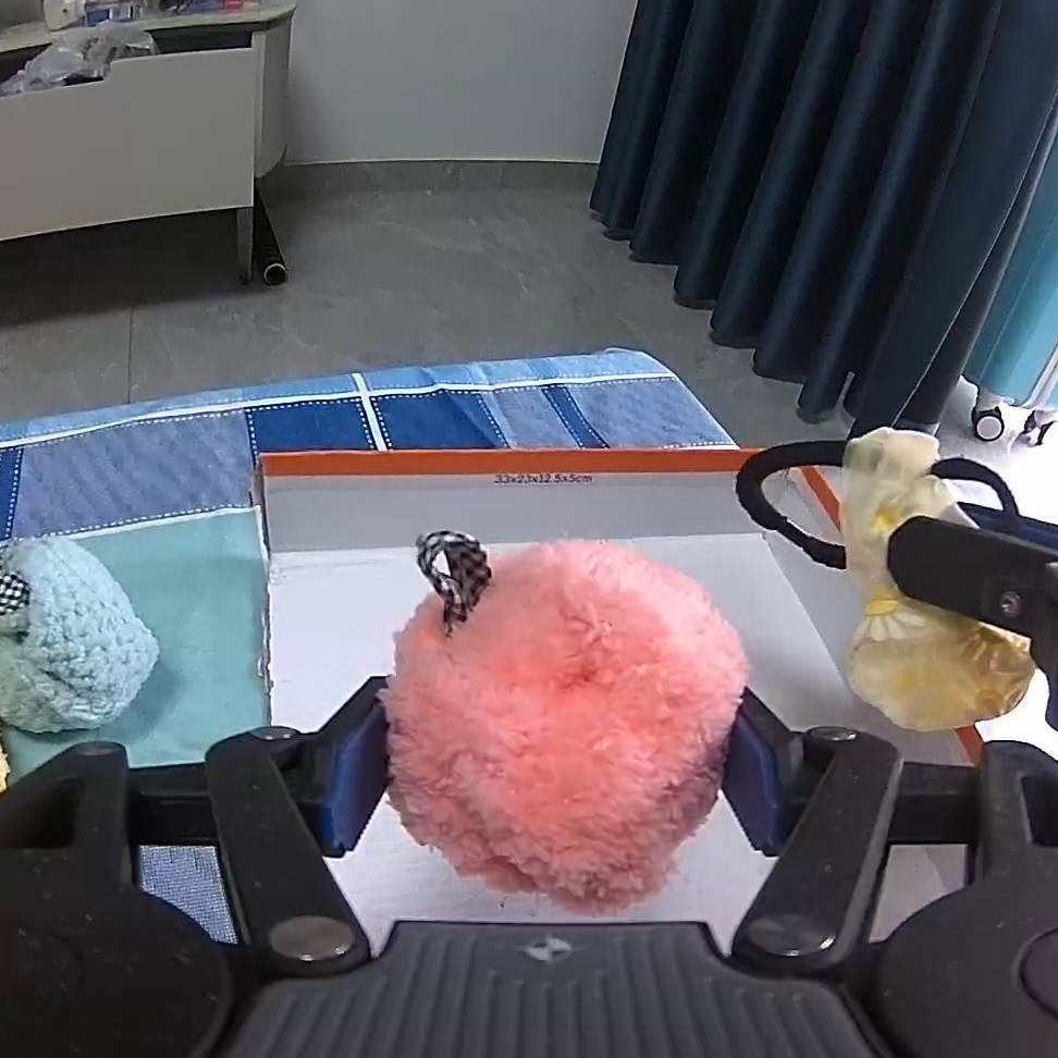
If the arm must stay on the far side of the pink puff from the teal knitted plush, which side of the pink puff should it be on, right or left?
a. right
b. left
a
If you swept your gaze across the photo from one side edge to the other, which edge, left or right, should you start from to reach the teal knitted plush as late as possible?
a. left
b. right
b
Making a collage where they overlap and the real depth order is kept, which of the pink puff or the teal knitted plush goes in front?
a. the teal knitted plush
b. the pink puff
b
